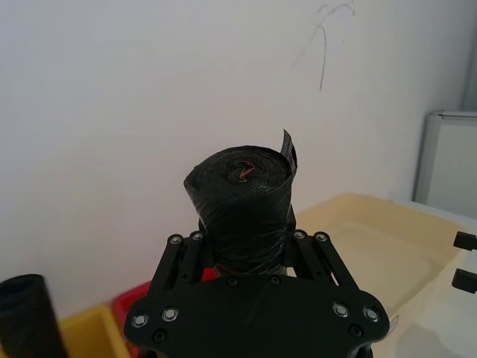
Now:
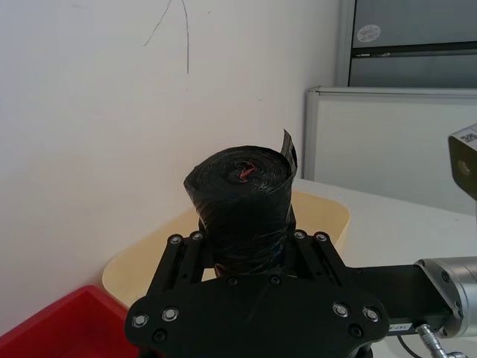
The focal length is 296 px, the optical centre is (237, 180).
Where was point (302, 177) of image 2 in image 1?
[413, 199]
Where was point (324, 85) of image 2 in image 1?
[449, 109]
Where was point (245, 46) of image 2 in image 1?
[371, 68]
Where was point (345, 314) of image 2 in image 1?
on the gripper
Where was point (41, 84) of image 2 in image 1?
[221, 94]
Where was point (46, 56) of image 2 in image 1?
[228, 75]
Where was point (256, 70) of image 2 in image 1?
[379, 91]
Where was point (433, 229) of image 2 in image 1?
out of view
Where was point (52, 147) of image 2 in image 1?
[218, 141]
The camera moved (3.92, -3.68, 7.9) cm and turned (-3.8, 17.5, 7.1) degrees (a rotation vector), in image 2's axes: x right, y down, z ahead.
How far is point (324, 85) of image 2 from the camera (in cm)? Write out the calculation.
In image 1: (449, 109)
Lens distortion: small
Corrected for the turn = (449, 109) rotated by (3.8, -17.5, -7.1) degrees = (327, 82)
Shift in x = 327 - 324 = 3 px, too small to triangulate
Depth by eye ≈ 102.1 cm
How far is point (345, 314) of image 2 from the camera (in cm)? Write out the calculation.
In image 1: it moves with the camera, so can't triangulate
Depth by eye ≈ 10.6 cm
